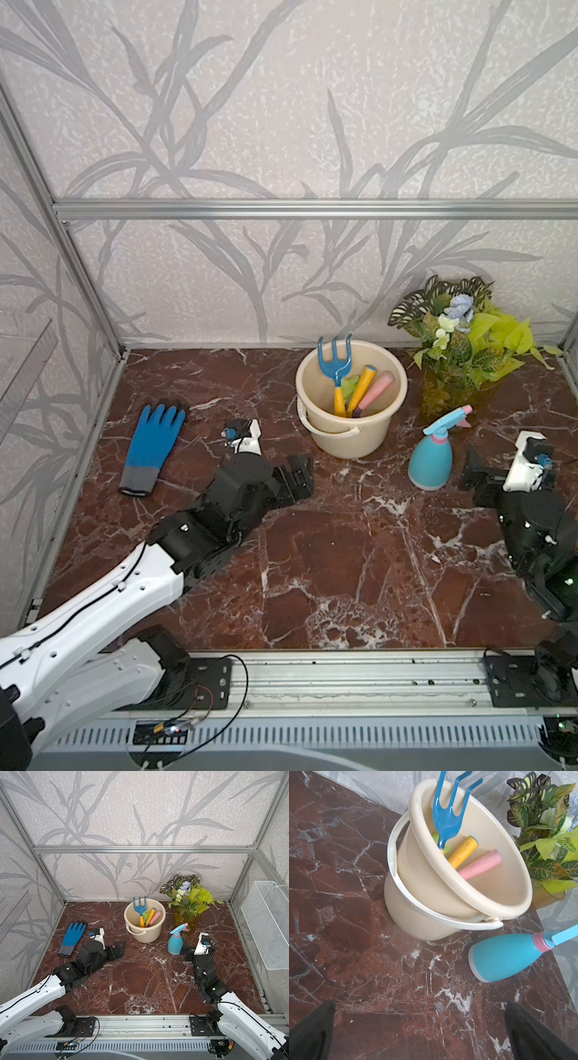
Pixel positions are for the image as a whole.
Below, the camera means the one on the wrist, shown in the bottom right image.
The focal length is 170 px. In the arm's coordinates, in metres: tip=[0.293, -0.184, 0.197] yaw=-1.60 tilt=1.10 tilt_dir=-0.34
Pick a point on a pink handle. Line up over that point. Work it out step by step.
Pink handle: pixel (479, 864)
Going straight down, the gripper lands at: (346, 1020)
Error right in the image ≈ 0.157 m
Error up in the image ≈ 0.225 m
Image right, in the arm's axes = (cos(yaw), sin(yaw)) = (cos(-1.60), sin(-1.60)) = (-0.029, -1.000)
Image up, in the arm's axes = (-sin(yaw), cos(yaw)) = (1.000, -0.029)
Move = error right × image right + error up × image up = 0.157 × (-0.029, -1.000) + 0.225 × (1.000, -0.029) = (0.220, -0.164) m
Target = tip + move = (0.293, -0.184) + (0.220, -0.164) = (0.513, -0.348) m
Distance to move = √(0.220² + (-0.164)²) = 0.274 m
Lined up already (within 0.02 m)? 0.274 ≥ 0.02, so no
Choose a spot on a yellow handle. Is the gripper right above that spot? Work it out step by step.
Yellow handle: pixel (462, 851)
Going straight down, the gripper lands at: (346, 1020)
Error right in the image ≈ 0.130 m
Error up in the image ≈ 0.253 m
Image right, in the arm's axes = (cos(yaw), sin(yaw)) = (cos(-1.60), sin(-1.60)) = (-0.029, -1.000)
Image up, in the arm's axes = (-sin(yaw), cos(yaw)) = (1.000, -0.029)
Move = error right × image right + error up × image up = 0.130 × (-0.029, -1.000) + 0.253 × (1.000, -0.029) = (0.249, -0.137) m
Target = tip + move = (0.293, -0.184) + (0.249, -0.137) = (0.542, -0.321) m
Distance to move = √(0.249² + (-0.137)²) = 0.284 m
Lined up (within 0.02 m)? 0.284 ≥ 0.02, so no
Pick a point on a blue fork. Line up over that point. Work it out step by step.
Blue fork: pixel (447, 820)
Going straight down, the gripper lands at: (346, 1020)
Error right in the image ≈ 0.071 m
Error up in the image ≈ 0.254 m
Image right, in the arm's axes = (cos(yaw), sin(yaw)) = (cos(-1.60), sin(-1.60)) = (-0.029, -1.000)
Image up, in the arm's axes = (-sin(yaw), cos(yaw)) = (1.000, -0.029)
Move = error right × image right + error up × image up = 0.071 × (-0.029, -1.000) + 0.254 × (1.000, -0.029) = (0.252, -0.078) m
Target = tip + move = (0.293, -0.184) + (0.252, -0.078) = (0.545, -0.262) m
Distance to move = √(0.252² + (-0.078)²) = 0.264 m
Lined up already (within 0.02 m)? 0.264 ≥ 0.02, so no
